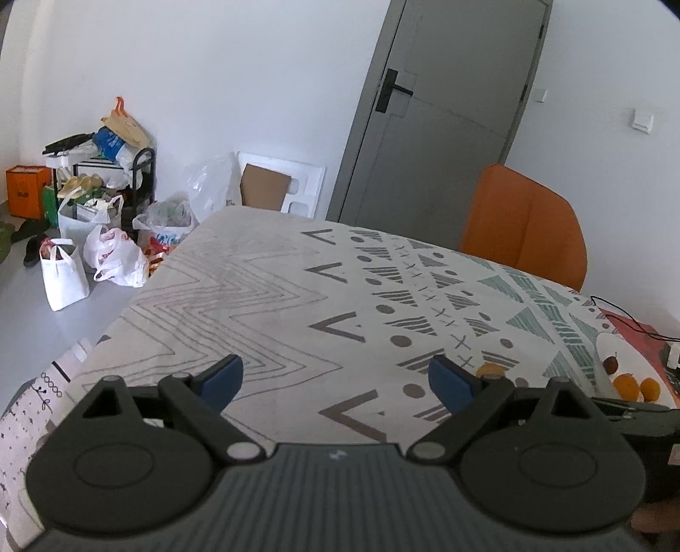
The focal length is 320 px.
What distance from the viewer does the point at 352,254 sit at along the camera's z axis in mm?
373

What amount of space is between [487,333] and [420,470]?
0.917 feet

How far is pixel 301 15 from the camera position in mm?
1092

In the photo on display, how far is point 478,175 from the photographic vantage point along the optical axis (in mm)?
1592

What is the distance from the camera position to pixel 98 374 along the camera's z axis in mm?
153

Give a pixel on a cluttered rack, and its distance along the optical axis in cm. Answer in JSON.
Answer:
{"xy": [106, 171], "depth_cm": 123.8}

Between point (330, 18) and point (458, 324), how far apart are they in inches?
60.89

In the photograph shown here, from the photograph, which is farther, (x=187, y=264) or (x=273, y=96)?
(x=273, y=96)

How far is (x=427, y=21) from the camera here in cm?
111.2

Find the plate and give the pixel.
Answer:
(638,361)

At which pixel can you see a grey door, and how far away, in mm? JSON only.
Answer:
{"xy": [446, 106], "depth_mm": 1379}

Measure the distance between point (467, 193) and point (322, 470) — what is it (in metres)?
1.847

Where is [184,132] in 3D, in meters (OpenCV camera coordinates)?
(-0.790, -0.783, 1.365)

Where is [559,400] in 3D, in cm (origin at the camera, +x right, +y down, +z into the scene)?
(7.0, 3.7, 7.6)

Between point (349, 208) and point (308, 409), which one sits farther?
point (349, 208)

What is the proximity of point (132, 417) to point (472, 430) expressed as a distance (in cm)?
8.5

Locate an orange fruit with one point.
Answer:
(491, 370)

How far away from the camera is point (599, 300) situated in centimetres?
60.3

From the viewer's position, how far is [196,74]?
3.949ft

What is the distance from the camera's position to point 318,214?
1679 mm

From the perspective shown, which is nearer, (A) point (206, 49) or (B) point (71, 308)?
(B) point (71, 308)
